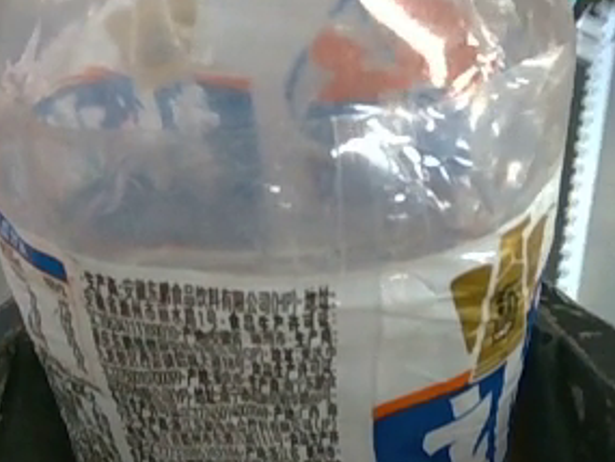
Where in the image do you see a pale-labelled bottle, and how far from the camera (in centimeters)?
272,281, 7.3 centimeters
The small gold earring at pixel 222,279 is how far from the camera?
This photo doesn't show any small gold earring.
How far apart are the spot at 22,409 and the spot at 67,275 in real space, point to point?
2.8 centimeters
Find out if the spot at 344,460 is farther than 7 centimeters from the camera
yep
